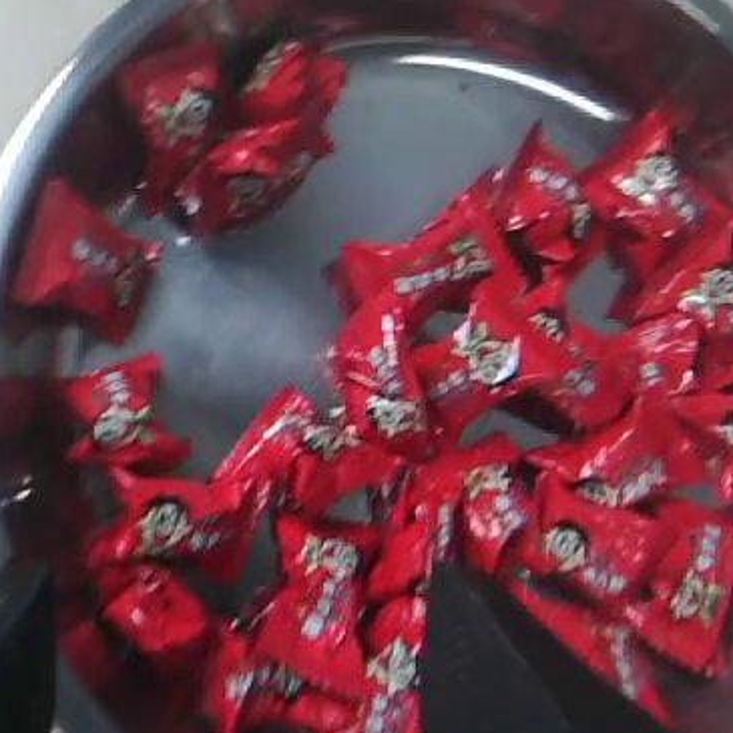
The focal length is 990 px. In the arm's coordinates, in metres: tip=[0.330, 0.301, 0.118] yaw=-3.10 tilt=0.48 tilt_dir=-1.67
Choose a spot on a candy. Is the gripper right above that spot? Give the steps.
Candy: at (85, 268)
Spot straight below the gripper: (201, 560)
Offset right in the picture: about -0.030 m
Offset up in the picture: about 0.068 m
Picture right, in the arm's axes = (cos(yaw), sin(yaw)) = (cos(-3.10), sin(-3.10)) = (-0.999, -0.042)
Picture up, in the arm's axes = (-sin(yaw), cos(yaw)) = (0.042, -0.999)
Move = offset right * picture right + offset up * picture up = -0.030 * (-0.999, -0.042) + 0.068 * (0.042, -0.999) = (0.033, -0.067) m
Goal = tip + move = (0.330, 0.301) + (0.033, -0.067) = (0.363, 0.234) m
Length of the move = sqrt(0.033^2 + (-0.067)^2) = 0.075 m
Lined up (within 0.02 m)? 0.075 >= 0.02, so no
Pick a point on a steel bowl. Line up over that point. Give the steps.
Steel bowl: at (474, 37)
Spot straight below the gripper: (201, 560)
Offset right in the picture: about 0.073 m
Offset up in the picture: about 0.143 m
Picture right, in the arm's axes = (cos(yaw), sin(yaw)) = (cos(-3.10), sin(-3.10)) = (-0.999, -0.042)
Picture up, in the arm's axes = (-sin(yaw), cos(yaw)) = (0.042, -0.999)
Move = offset right * picture right + offset up * picture up = 0.073 * (-0.999, -0.042) + 0.143 * (0.042, -0.999) = (-0.067, -0.146) m
Goal = tip + move = (0.330, 0.301) + (-0.067, -0.146) = (0.263, 0.155) m
Length of the move = sqrt((-0.067)^2 + (-0.146)^2) = 0.161 m
Lined up to begin with (within 0.02 m)? 0.161 >= 0.02, so no
